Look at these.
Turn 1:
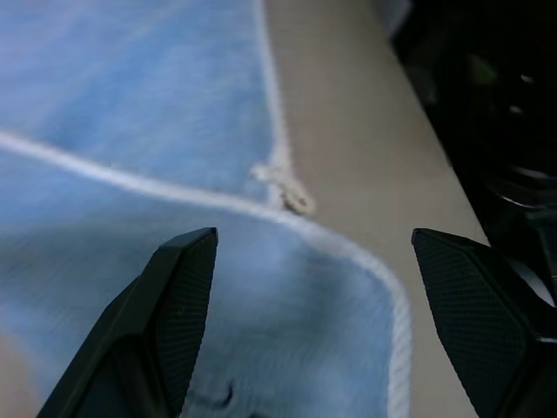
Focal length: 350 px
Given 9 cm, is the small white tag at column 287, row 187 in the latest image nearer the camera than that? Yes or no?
No.
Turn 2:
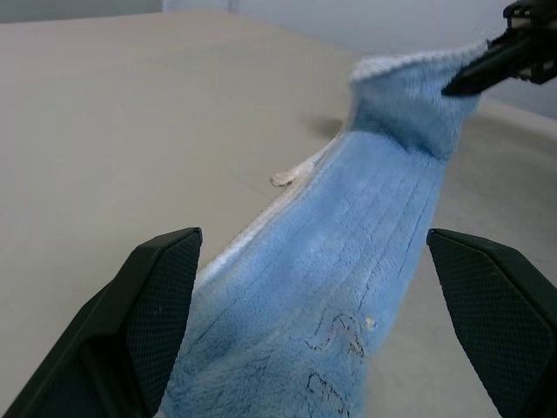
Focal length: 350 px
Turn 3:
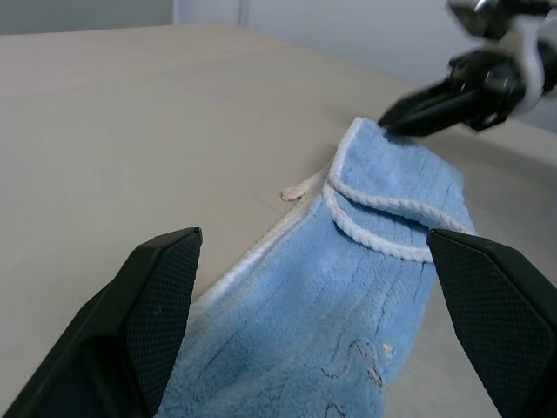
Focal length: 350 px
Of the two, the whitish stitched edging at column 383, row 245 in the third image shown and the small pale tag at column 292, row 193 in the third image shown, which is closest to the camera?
The whitish stitched edging.
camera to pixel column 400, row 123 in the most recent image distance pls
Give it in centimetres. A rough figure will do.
27 cm.
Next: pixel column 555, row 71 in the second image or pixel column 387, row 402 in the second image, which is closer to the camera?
Pixel column 387, row 402 in the second image.
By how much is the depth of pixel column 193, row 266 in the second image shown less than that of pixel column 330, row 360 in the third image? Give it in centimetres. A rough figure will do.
5 cm.
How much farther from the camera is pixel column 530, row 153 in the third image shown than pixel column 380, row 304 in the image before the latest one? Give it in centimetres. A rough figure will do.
23 cm.
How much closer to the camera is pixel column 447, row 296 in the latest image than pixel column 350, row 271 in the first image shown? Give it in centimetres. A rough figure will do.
6 cm.
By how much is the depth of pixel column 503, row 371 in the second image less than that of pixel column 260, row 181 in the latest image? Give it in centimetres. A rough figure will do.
19 cm.
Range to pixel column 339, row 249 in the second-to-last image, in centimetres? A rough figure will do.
20 cm.
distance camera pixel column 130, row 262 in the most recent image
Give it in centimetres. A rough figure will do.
7 cm.
